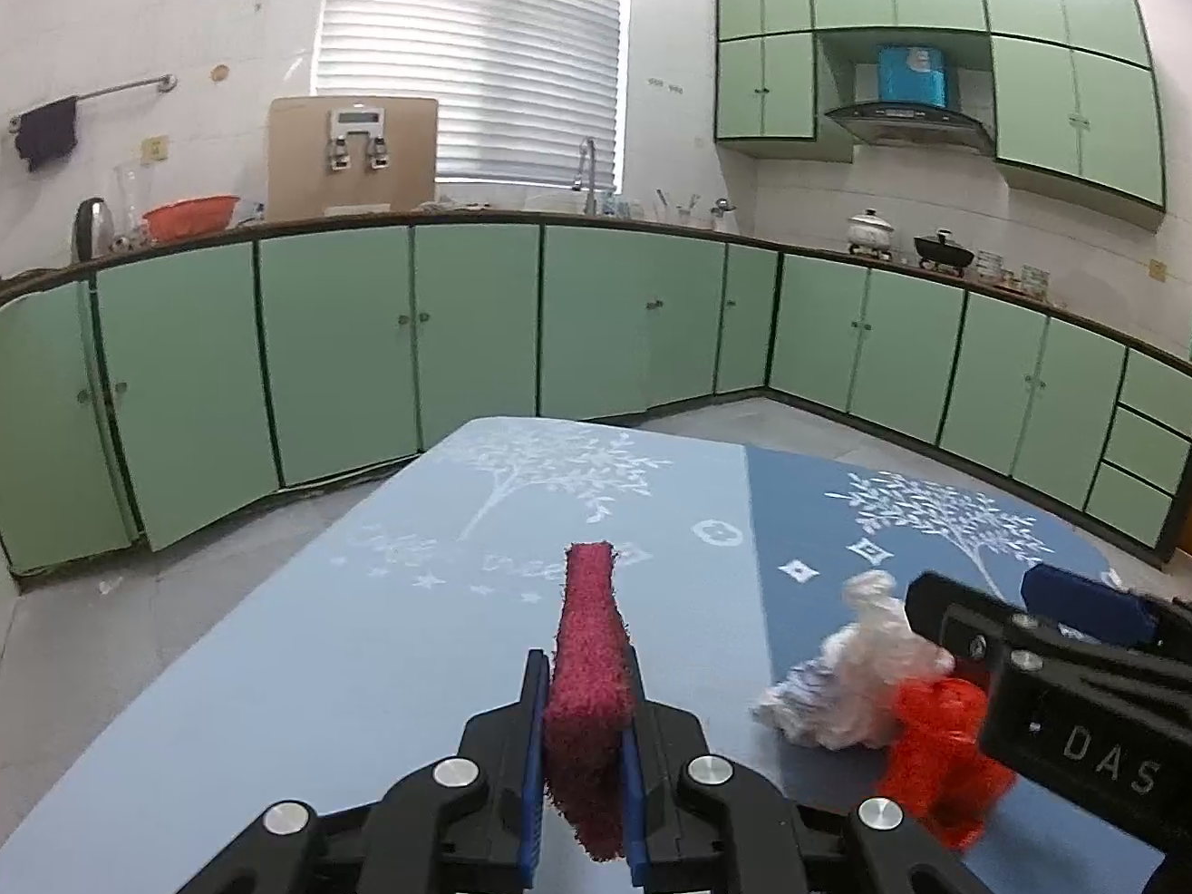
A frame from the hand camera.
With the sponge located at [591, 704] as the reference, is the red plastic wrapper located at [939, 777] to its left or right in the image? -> right
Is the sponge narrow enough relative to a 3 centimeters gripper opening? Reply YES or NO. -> YES
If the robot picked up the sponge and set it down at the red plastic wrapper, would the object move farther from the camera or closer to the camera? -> farther
